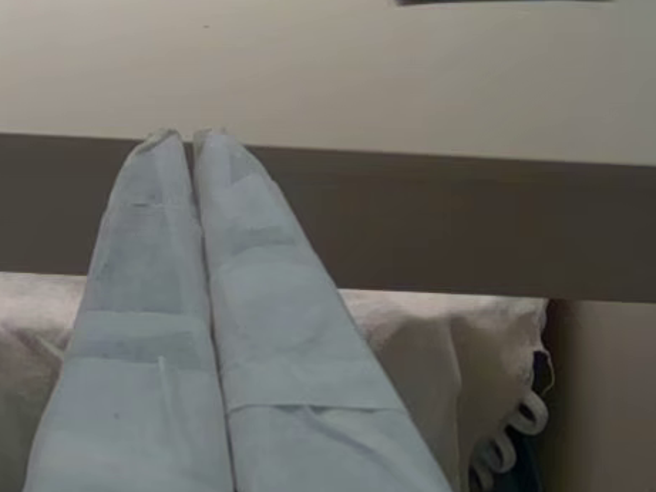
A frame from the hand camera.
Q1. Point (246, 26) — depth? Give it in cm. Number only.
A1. 48

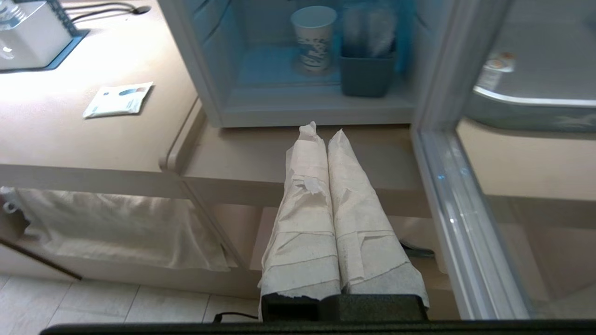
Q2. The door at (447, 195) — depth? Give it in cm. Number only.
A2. 38

